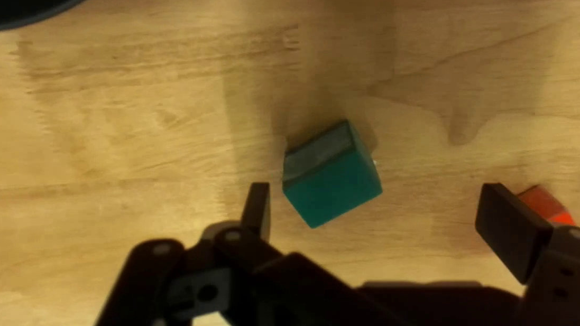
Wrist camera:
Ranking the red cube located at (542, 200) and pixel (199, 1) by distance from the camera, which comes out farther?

the red cube located at (542, 200)

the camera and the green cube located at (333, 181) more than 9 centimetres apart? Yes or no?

yes

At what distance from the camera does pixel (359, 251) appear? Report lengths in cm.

24.3 centimetres

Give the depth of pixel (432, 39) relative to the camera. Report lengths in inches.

7.1 inches

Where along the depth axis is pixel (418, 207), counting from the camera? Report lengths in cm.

22.7 centimetres

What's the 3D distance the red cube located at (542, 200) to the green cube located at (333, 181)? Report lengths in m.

0.125 metres

